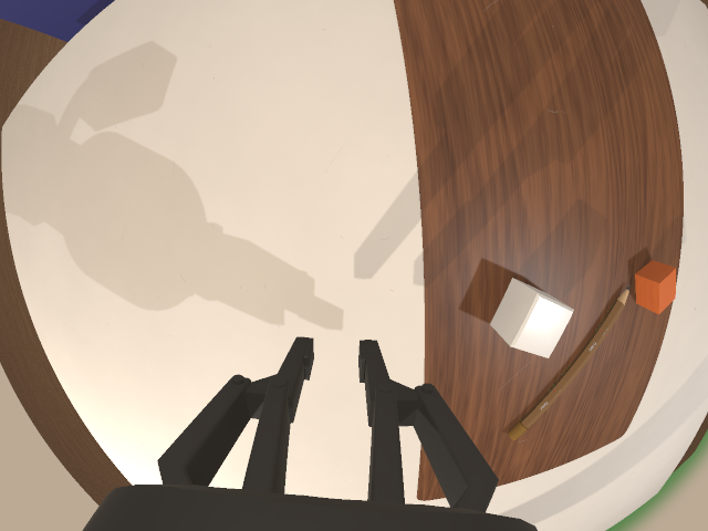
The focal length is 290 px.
The cube near 655,285 lies at a distance from point 550,350 of about 0.111 m.
The distance between the camera and the pencil near 572,367 comes out to 0.157 m.
Relative to the camera, the cube near 655,285 sits at a depth of 0.124 m.
The block near 531,319 lies at roughly 0.123 m from the camera.
From the lens, point 173,92 is about 0.130 m away.
